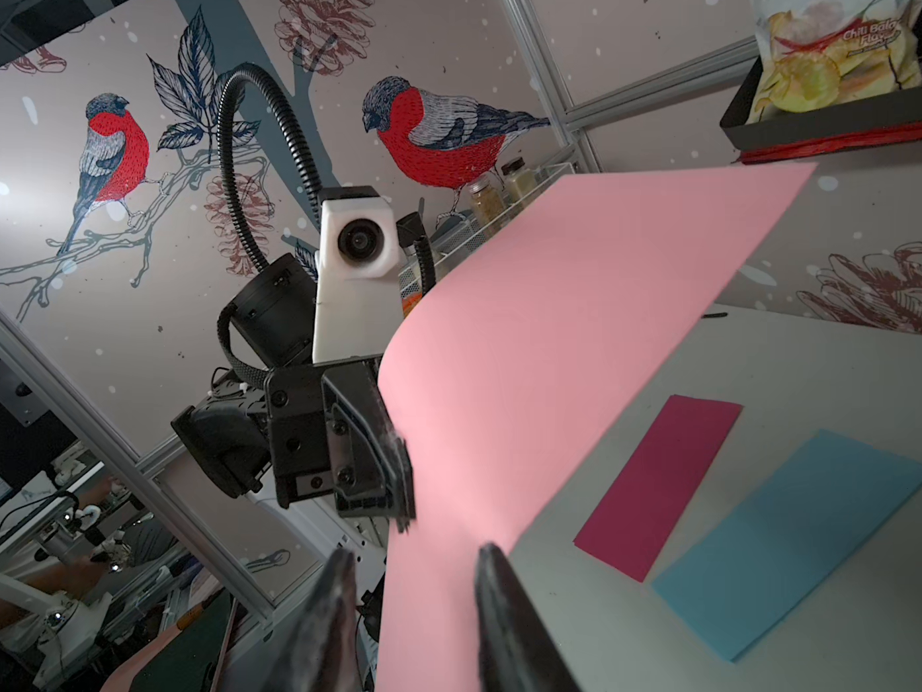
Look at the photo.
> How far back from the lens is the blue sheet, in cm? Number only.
49
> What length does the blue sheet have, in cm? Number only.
30
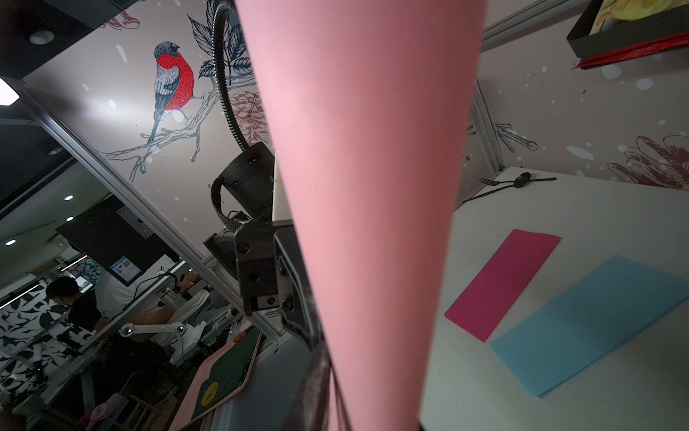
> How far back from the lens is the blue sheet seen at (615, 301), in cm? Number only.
42
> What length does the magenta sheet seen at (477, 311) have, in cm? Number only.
30
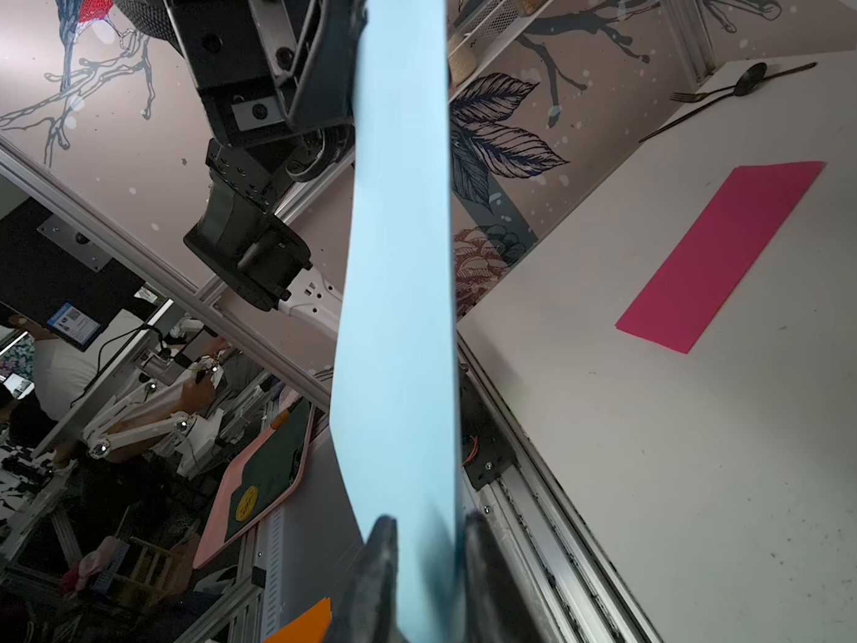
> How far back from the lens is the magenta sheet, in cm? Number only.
54
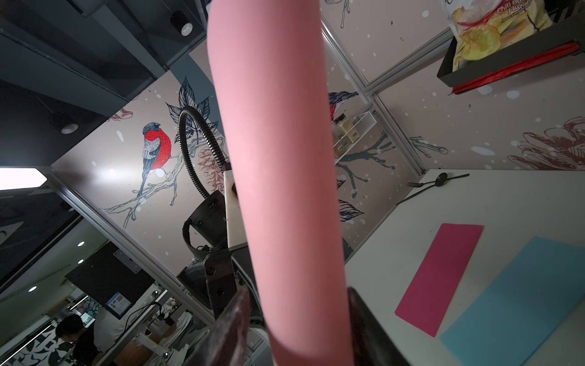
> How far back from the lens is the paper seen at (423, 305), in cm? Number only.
50
